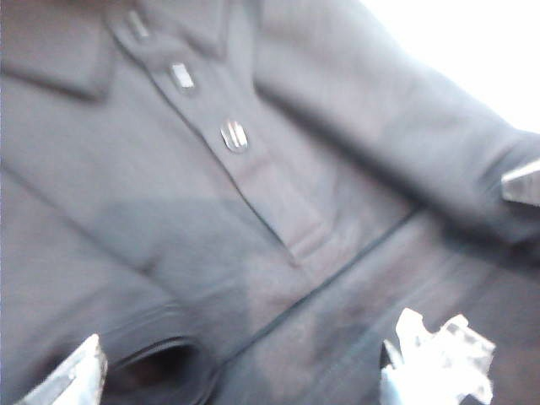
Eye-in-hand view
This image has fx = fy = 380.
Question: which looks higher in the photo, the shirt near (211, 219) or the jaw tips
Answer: The shirt near (211, 219).

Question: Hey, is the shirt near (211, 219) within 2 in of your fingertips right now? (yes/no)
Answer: No.

